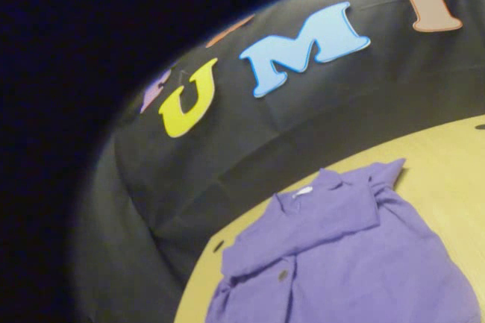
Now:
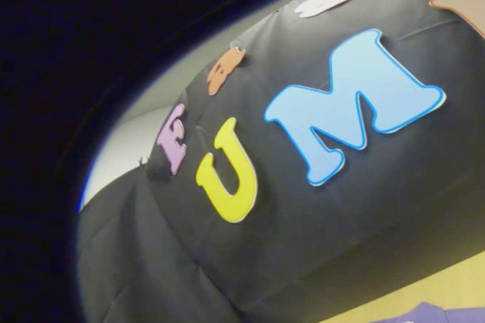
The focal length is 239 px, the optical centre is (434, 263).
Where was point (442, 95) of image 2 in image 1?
[367, 42]
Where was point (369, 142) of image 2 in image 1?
[308, 68]
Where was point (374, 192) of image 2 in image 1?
[299, 100]
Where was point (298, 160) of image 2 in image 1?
[251, 81]
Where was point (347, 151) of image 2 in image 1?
[290, 73]
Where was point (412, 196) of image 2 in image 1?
[326, 103]
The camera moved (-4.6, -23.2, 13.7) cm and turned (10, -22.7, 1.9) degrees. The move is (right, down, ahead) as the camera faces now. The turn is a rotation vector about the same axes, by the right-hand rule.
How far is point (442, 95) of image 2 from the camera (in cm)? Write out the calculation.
Match in image 1: (367, 42)
Lens distortion: too large to triangulate
Depth: about 33.8 cm
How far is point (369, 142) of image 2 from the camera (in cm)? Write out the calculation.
Match in image 1: (308, 68)
Lens distortion: too large to triangulate
Depth: about 40.7 cm
